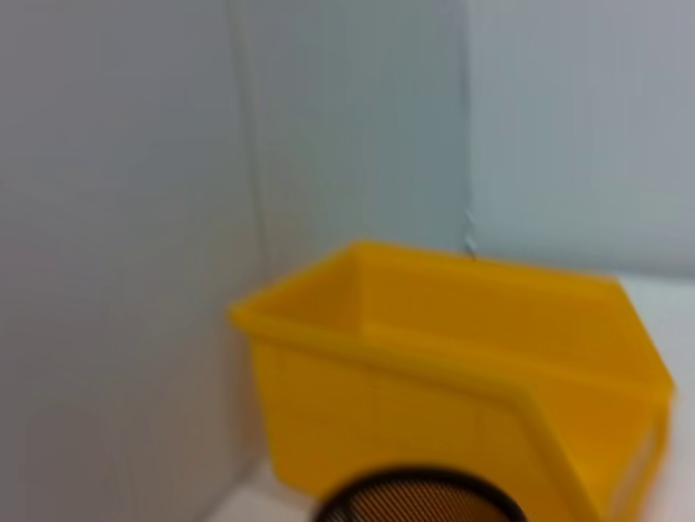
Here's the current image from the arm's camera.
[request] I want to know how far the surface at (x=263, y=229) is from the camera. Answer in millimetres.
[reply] Approx. 508 millimetres.
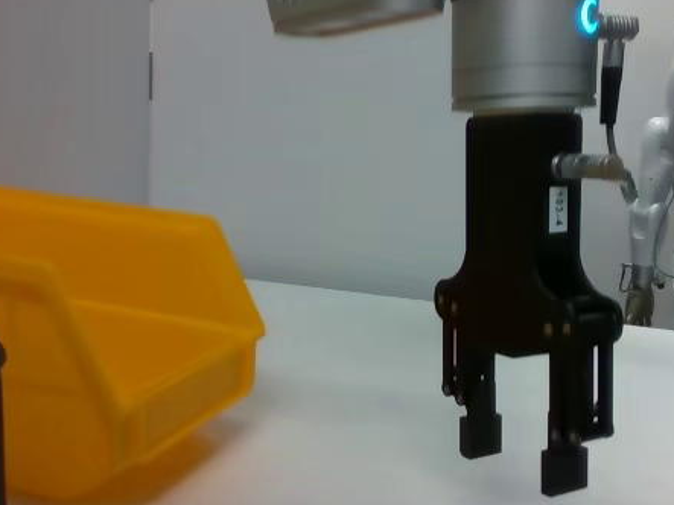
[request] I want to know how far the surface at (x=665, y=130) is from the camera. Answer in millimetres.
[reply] Approx. 2203 millimetres.
